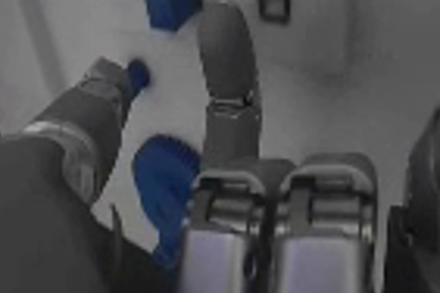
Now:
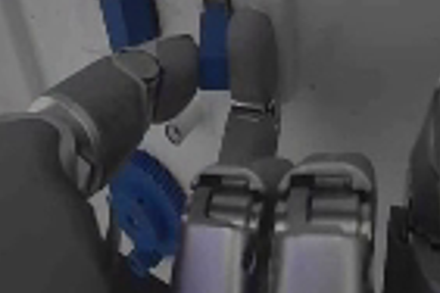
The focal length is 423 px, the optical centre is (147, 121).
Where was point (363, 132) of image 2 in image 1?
[422, 104]
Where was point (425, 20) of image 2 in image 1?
out of view
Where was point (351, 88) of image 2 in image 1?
[410, 58]
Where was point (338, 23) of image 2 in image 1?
out of view
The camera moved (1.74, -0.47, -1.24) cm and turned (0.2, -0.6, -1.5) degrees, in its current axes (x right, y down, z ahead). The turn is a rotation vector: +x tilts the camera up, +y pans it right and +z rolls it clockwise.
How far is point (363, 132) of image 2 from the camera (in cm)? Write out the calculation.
Same point in image 1: (422, 104)
Lens distortion: too large to triangulate
Depth by eye: about 13.0 cm
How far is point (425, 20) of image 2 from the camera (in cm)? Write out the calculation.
Same point in image 1: out of view, so can't triangulate
Depth by eye: about 10.0 cm
